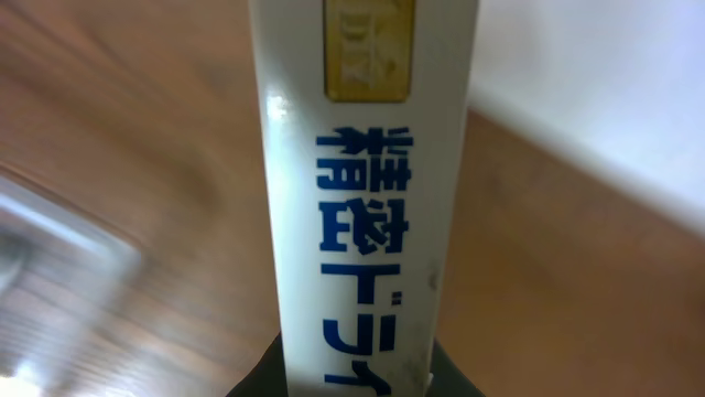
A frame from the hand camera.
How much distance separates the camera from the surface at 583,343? 40.5 cm
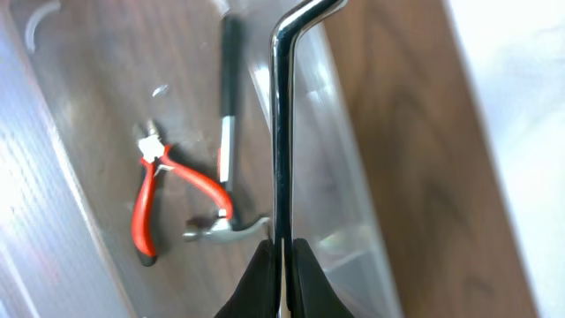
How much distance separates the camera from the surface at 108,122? 21.8 cm
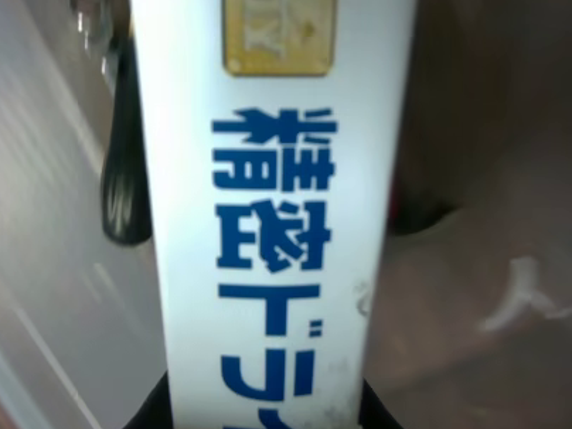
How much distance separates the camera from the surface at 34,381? 21.9 cm
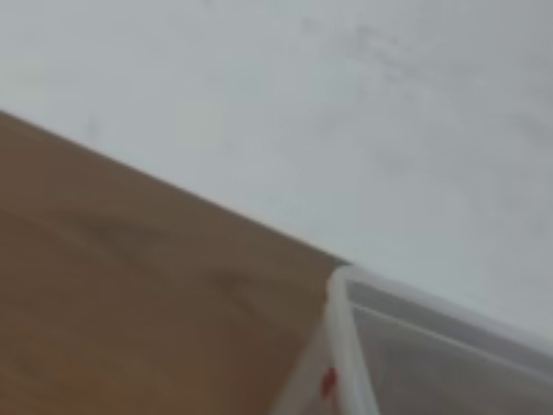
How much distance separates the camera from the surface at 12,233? 48.8 cm
